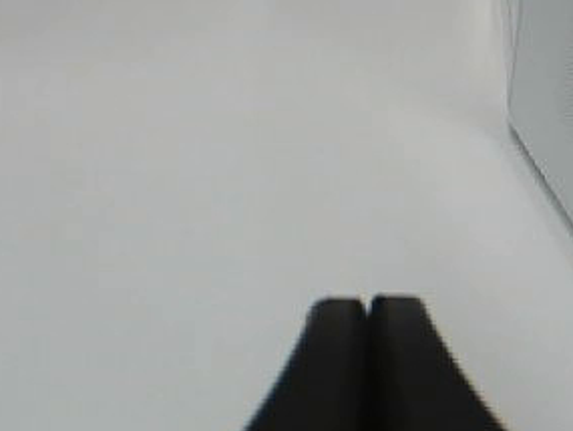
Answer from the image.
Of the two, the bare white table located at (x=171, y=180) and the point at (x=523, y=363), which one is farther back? The bare white table located at (x=171, y=180)
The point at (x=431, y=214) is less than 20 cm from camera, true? No
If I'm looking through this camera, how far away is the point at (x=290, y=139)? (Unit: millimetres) 501 mm
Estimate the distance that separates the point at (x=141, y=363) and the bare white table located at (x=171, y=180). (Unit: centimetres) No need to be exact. 10 cm
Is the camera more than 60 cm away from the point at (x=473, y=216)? No
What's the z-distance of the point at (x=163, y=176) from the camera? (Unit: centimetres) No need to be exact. 50 cm
